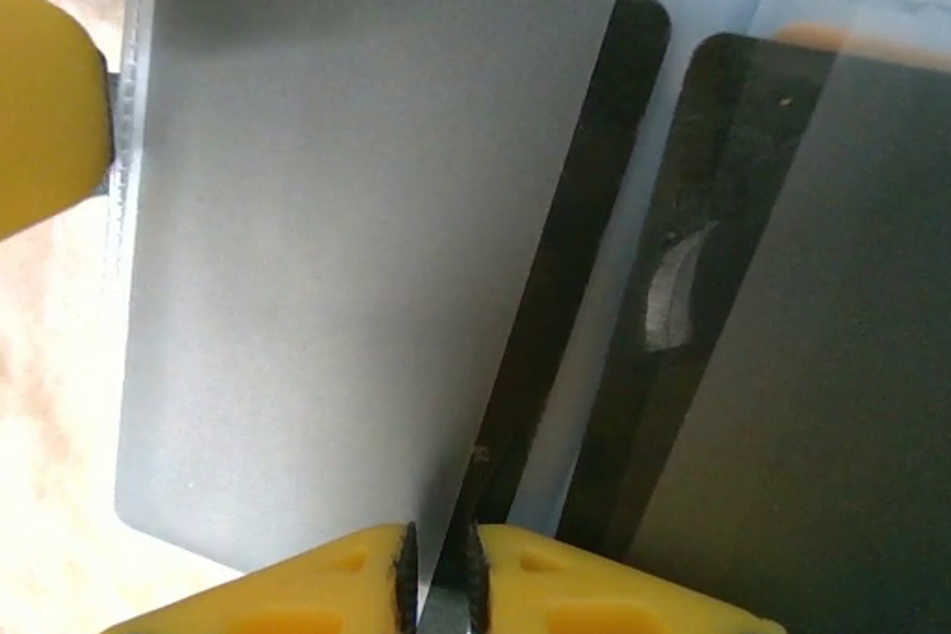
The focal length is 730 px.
* **the dark card at x=831, y=352 in-plane TCP correction (mm):** right 34, up 39
* **Cam-frame gripper up/down to face the grey card at x=350, y=201:** up
